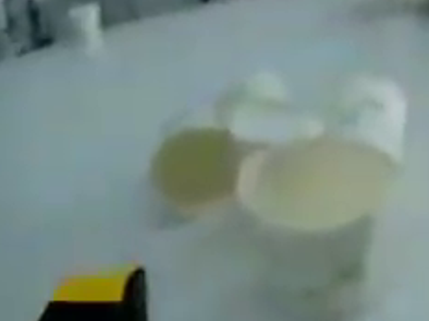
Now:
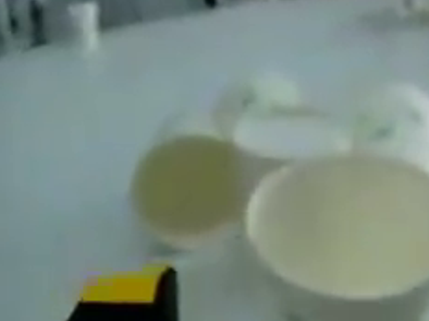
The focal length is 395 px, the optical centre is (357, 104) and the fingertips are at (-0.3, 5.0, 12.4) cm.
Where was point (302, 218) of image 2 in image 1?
[279, 192]
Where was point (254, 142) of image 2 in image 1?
[245, 131]
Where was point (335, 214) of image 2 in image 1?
[303, 185]
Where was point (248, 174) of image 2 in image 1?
[239, 157]
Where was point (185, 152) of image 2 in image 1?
[192, 140]
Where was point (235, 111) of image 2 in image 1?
[232, 105]
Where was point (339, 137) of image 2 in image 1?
[314, 124]
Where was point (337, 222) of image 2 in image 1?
[304, 190]
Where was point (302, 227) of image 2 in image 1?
[279, 200]
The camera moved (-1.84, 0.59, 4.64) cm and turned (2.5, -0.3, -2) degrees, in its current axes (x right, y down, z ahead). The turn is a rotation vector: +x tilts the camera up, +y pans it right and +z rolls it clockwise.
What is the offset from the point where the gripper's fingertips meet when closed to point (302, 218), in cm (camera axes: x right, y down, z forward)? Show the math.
In image 1: (279, 192)
Lens distortion: small
Without the rotation = (279, 192) rotated by (-2.5, 0.3, 2) degrees = (277, 207)
Disparity in x = 277 − 302 = -25 px
Pixels from centre = 277 − 357 = -80 px
Depth = (focal length × move right − pixels from centre × move ahead) ÷ disparity = (395 × (-1.84) − (-80) × 4.64) ÷ (-25) = (-726.8 − (-371.2)) ÷ (-25) = -355.6 ÷ (-25) = 14.2 cm
Right of the camera ≈ -2.0 cm
Down from the camera ≈ 4.3 cm
From the fingertips = (right, down, depth) − fingertips = (-2.0, 4.3, 14.2) − (-0.3, 5.0, 12.4) = (-1.7, -0.7, 1.8) cm
Between the fingers? no
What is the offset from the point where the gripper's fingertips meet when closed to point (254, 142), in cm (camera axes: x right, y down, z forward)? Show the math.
In image 1: (245, 131)
Lens distortion: too large to triangulate
Depth ≈ 17.8 cm
Right of the camera ≈ -4.8 cm
Down from the camera ≈ 1.8 cm
From the fingertips = (right, down, depth) − fingertips = (-4.8, 1.8, 17.8) − (-0.3, 5.0, 12.4) = (-4.5, -3.2, 5.4) cm
Between the fingers? no
